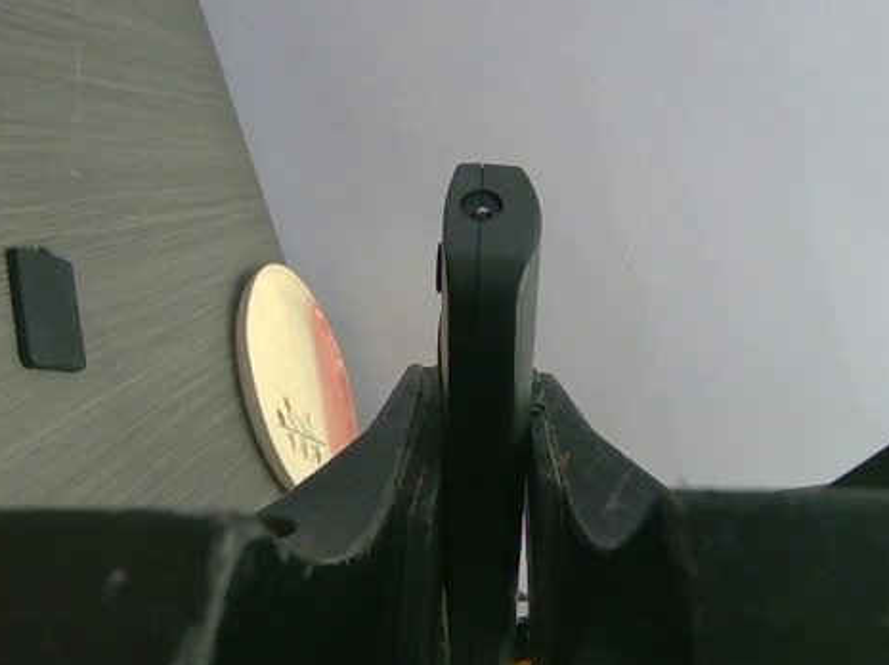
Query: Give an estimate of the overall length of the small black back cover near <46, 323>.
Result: 5.9 cm
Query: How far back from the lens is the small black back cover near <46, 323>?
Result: 34.5 cm
